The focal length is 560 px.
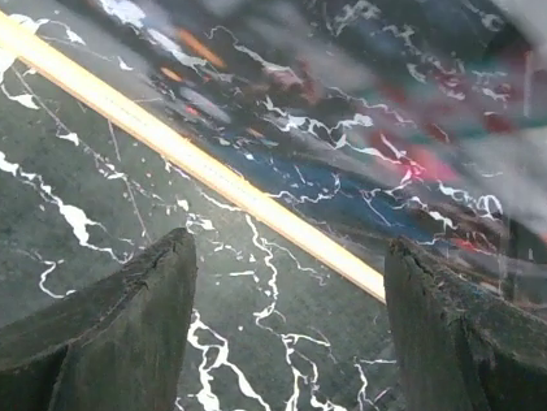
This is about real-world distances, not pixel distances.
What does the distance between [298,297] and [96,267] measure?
0.480 ft

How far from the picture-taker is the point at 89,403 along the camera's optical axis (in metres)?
0.07

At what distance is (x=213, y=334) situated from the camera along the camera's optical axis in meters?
0.41

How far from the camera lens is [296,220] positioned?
0.41 m

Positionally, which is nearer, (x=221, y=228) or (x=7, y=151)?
(x=7, y=151)

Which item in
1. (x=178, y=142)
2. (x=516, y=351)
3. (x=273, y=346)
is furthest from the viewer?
(x=273, y=346)

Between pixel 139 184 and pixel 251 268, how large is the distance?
3.95 inches

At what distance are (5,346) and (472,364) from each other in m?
0.06

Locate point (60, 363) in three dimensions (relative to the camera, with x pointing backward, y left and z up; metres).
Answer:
(-0.067, 0.025, -0.018)

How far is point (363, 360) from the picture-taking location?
456 millimetres

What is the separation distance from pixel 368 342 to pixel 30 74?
1.028 feet

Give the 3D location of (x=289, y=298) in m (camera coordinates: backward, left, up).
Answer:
(-0.424, -0.012, -0.069)

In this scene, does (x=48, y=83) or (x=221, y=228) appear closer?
(x=48, y=83)

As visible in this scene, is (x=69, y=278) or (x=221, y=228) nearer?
(x=69, y=278)

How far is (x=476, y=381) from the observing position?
7.2 cm

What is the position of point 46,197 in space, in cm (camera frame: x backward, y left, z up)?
(-35.5, 14.1, 0.6)

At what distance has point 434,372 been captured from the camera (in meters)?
0.09

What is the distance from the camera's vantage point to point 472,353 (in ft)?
0.24

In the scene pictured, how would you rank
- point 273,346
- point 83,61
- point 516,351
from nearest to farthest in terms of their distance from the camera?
point 516,351 → point 83,61 → point 273,346

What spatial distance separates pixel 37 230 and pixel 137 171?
7.1 centimetres

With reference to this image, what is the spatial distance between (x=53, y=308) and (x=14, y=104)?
0.931 feet

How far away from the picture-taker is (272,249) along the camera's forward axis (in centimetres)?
41.1

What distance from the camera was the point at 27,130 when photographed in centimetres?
34.4
